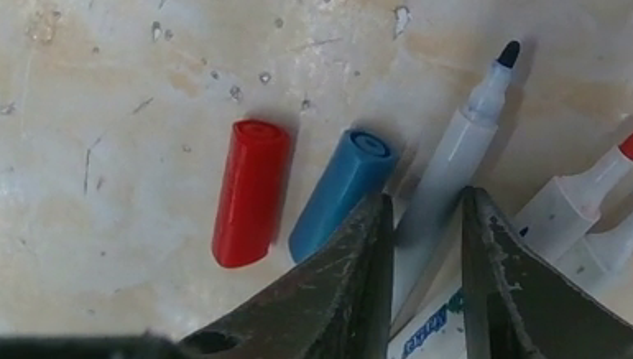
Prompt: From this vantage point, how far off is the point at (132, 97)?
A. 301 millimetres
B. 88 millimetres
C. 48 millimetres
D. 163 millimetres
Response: D

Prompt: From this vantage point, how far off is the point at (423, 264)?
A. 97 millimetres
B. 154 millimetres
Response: B

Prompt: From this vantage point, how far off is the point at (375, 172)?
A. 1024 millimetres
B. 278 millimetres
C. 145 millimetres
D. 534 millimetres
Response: C

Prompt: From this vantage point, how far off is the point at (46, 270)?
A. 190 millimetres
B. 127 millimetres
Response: A

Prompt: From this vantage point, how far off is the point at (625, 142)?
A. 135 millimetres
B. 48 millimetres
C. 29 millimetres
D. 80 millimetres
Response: A

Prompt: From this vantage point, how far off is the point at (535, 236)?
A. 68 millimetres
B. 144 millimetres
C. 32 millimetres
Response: B

